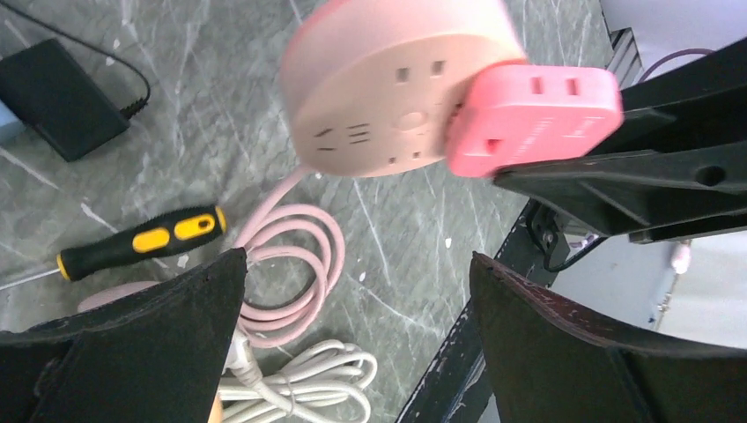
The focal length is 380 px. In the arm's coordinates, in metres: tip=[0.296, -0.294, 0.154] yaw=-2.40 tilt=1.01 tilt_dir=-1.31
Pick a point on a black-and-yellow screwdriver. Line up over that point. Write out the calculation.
Black-and-yellow screwdriver: pixel (182, 229)
Going straight down, the gripper lands at: (254, 234)
Gap right in the image ≈ -0.043 m
Gap up in the image ≈ 0.005 m
Image right, in the arm's axes = (cos(yaw), sin(yaw)) = (cos(-2.40), sin(-2.40)) = (-0.737, -0.675)
Image up, in the arm's axes = (-sin(yaw), cos(yaw)) = (0.675, -0.737)
Move = gap right × image right + gap up × image up = -0.043 × (-0.737, -0.675) + 0.005 × (0.675, -0.737) = (0.035, 0.025) m
Goal = tip + move = (0.296, -0.294) + (0.035, 0.025) = (0.331, -0.269) m
Distance to move = √(0.035² + 0.025²) = 0.043 m
Lined up to begin with (within 0.02 m)? 0.043 ≥ 0.02, so no
